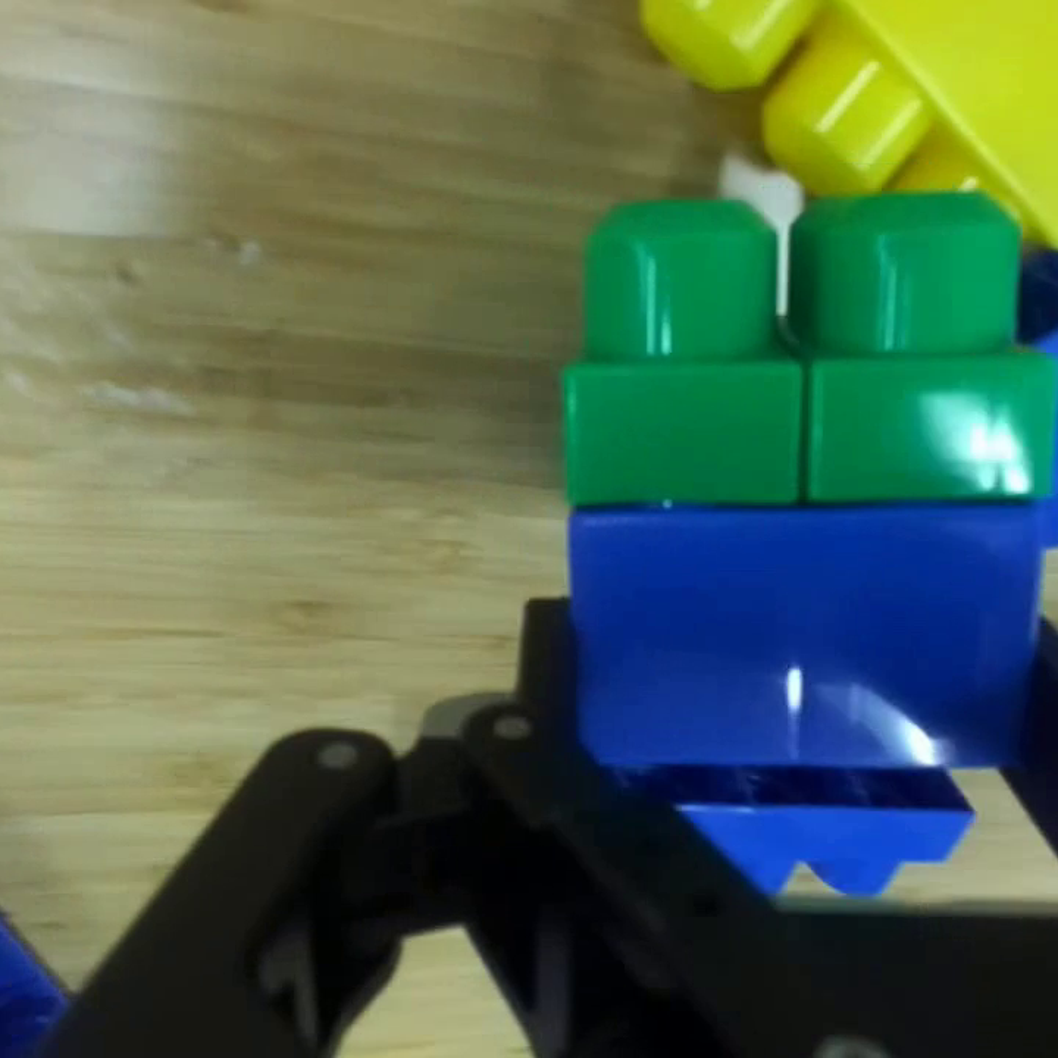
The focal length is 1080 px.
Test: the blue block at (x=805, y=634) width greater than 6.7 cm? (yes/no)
No.

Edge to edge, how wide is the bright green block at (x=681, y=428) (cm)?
It's about 1.9 cm across.

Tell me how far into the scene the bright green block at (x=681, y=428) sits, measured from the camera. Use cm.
14.6 cm, roughly.

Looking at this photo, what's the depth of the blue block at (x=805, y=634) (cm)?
Estimated at 15.1 cm.

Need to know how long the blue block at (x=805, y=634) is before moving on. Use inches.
Looks like 2.5 in.

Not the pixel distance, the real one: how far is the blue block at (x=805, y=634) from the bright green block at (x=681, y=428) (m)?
Roughly 0.034 m.

